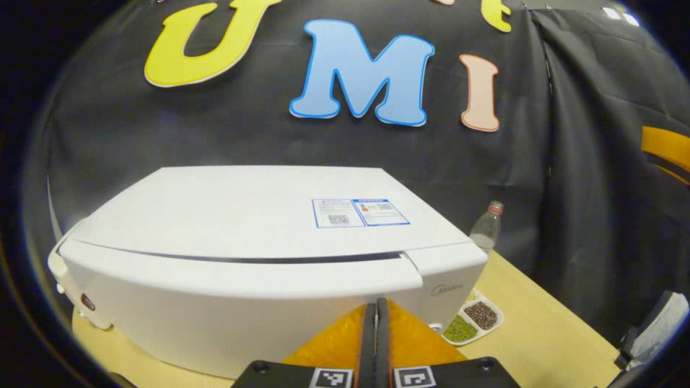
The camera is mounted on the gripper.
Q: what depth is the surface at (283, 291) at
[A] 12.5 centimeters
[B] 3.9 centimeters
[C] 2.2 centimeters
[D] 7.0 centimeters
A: [A] 12.5 centimeters
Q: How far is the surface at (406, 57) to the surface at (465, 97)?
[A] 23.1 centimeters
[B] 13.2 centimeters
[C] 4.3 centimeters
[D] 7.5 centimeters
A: [A] 23.1 centimeters
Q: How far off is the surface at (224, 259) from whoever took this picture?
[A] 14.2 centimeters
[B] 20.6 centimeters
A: [A] 14.2 centimeters
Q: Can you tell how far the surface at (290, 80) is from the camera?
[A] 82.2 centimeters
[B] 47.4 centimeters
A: [B] 47.4 centimeters
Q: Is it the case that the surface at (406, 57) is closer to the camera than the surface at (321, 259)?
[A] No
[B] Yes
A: [A] No
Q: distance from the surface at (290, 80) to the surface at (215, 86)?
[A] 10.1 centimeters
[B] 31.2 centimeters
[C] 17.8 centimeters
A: [C] 17.8 centimeters
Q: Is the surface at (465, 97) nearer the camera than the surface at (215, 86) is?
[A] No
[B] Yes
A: [A] No
